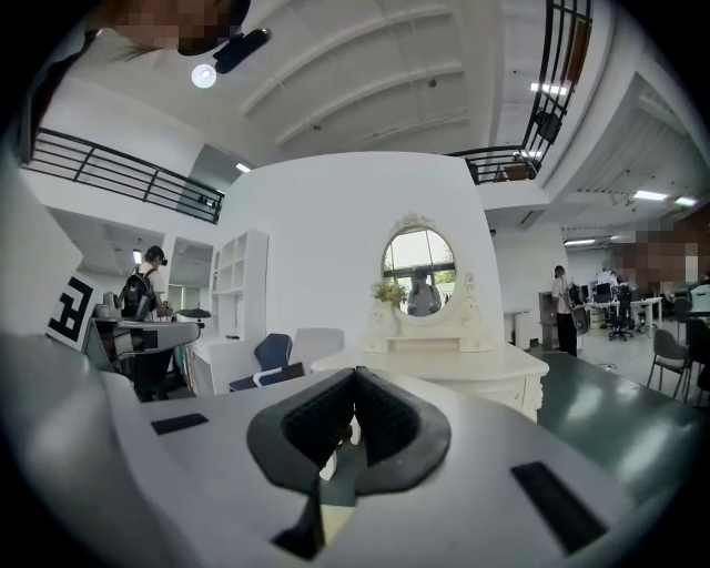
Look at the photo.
<question>How far away does the dressing table near <466, 372> sit from the point where this was shot? Roughly is fine.</question>
<answer>~0.5 m</answer>
<question>Find the depth of the spot at <205, 215>. Roughly is fine.</question>
<answer>~2.8 m</answer>
<question>which is nearer, the spot at <452, 350> or the spot at <230, 315></question>
<answer>the spot at <452, 350></answer>
<question>Tell me the distance from the viewpoint to the spot at <486, 210>. Roughly is fine.</question>
<answer>~2.0 m</answer>
<question>Is it the case that the spot at <398, 140> lies farther from the camera than the spot at <381, 291>? Write 1 for yes and 0 for no.</question>
<answer>1</answer>
